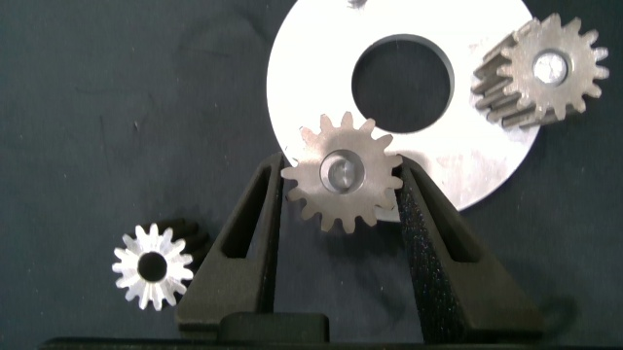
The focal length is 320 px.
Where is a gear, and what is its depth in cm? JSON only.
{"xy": [345, 179], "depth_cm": 11.0}
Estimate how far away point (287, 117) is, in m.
0.164
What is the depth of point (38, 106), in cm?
18.4
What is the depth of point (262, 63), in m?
0.172
